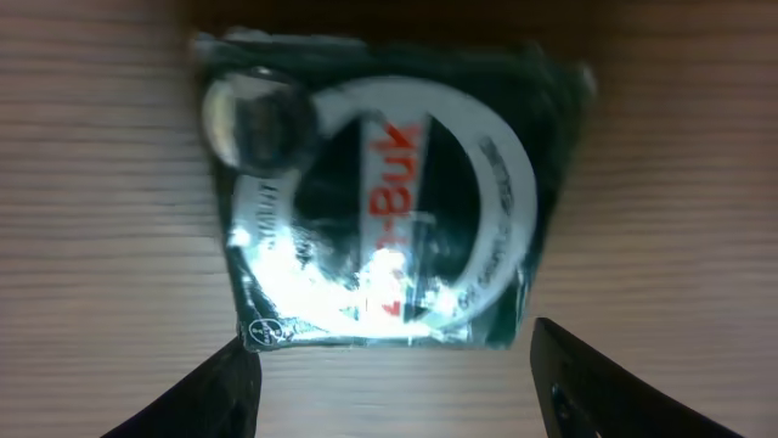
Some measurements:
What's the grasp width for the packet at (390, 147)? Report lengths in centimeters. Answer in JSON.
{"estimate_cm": 6.3}

